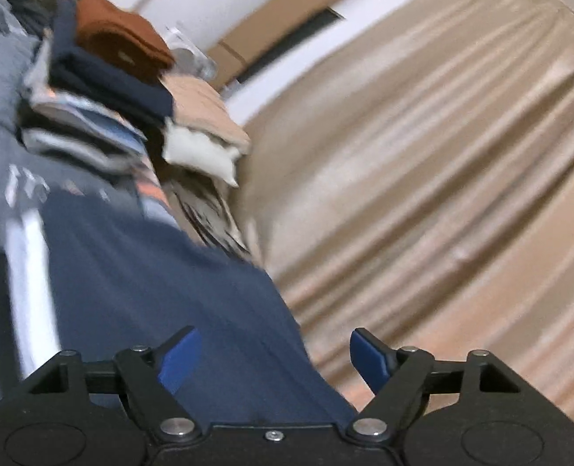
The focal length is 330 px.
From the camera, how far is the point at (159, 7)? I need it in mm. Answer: 1294 millimetres.
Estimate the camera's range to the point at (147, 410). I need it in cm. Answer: About 6.1 centimetres.
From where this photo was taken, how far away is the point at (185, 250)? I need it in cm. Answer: It's roughly 31.2 centimetres from the lens.
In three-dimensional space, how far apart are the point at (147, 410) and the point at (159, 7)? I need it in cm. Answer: Straight line: 182.9 centimetres.
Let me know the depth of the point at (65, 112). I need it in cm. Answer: Its depth is about 39.1 centimetres.
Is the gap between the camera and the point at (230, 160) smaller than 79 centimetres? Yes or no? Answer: No
